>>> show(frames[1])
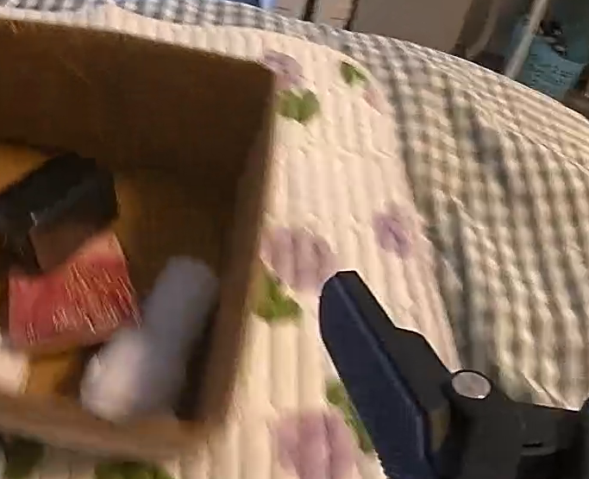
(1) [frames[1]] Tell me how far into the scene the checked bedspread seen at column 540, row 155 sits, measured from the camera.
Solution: 16.4 inches.
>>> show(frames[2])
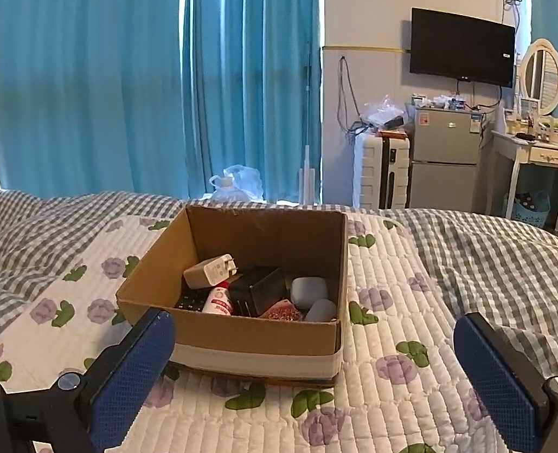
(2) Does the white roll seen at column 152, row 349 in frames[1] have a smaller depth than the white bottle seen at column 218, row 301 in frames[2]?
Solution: Yes.
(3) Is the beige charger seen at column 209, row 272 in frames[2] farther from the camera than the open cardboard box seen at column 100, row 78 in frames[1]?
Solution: Yes.
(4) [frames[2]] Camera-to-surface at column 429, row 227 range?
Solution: 21.2 inches.
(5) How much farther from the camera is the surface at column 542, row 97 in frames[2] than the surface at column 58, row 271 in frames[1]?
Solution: 51.3 inches.
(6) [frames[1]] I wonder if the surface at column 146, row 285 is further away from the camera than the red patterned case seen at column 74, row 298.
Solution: Yes.
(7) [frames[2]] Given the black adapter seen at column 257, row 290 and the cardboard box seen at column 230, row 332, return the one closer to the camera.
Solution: The cardboard box.
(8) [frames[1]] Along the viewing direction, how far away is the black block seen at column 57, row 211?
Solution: 10.0 inches.
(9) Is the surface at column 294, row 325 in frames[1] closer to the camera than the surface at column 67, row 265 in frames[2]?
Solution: Yes.
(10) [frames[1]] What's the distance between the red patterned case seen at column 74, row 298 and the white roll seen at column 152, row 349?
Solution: 2.0 inches.
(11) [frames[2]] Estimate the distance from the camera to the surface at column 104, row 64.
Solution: 50.5 inches.
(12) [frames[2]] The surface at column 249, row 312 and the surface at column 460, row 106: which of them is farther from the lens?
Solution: The surface at column 460, row 106.
